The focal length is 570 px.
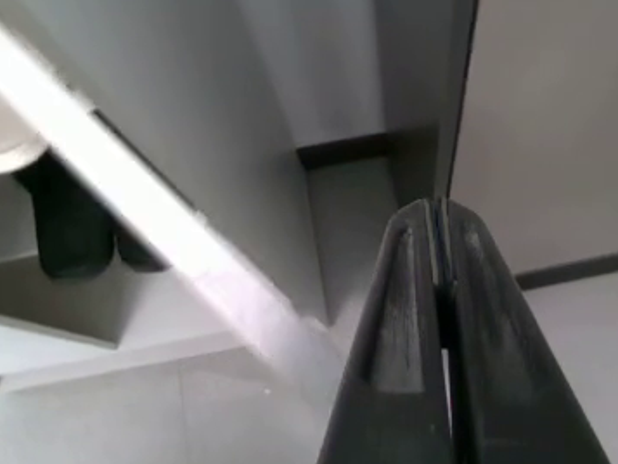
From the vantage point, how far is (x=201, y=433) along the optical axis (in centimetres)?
95.8

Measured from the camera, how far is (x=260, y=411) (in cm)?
94.6

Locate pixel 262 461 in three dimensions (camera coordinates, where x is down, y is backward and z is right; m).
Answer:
(0.376, -0.934, -0.075)

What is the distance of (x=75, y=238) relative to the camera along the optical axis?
2.090 ft

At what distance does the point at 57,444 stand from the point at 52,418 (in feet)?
0.145

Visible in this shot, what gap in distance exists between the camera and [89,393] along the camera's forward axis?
39.85 inches

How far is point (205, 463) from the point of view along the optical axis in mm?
944

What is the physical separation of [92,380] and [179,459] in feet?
0.673

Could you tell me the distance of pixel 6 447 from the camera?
3.309 ft

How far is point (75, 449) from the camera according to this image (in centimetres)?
98.4

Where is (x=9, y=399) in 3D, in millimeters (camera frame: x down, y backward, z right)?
(286, -1034, -502)

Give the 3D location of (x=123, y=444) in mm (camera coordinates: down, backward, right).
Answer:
(350, -972, -300)

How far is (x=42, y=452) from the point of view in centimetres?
99.3

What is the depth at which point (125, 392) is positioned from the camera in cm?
100.4
